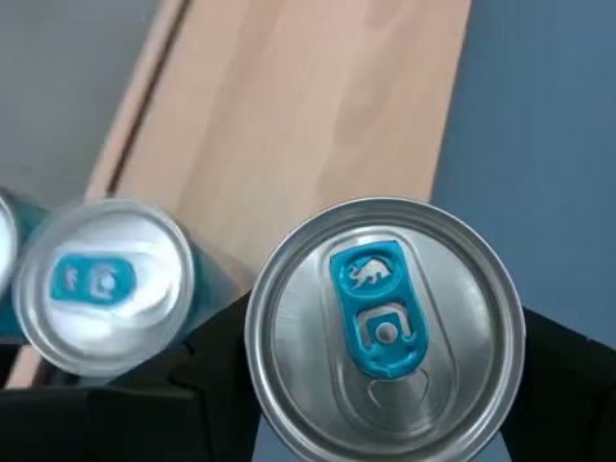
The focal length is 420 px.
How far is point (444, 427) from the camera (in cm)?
7.7
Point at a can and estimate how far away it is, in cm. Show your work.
Position in the image: (385, 334)
Opposite edges: (245, 329), (524, 329)
Size in the image = 524 - 245 = 279 px
Real size ≈ 5.3 cm
Depth = focal length × real size / size in the image = 420 × 5.3 / 279 = 8.0 cm
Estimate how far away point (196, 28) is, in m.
0.30
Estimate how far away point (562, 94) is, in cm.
34.4
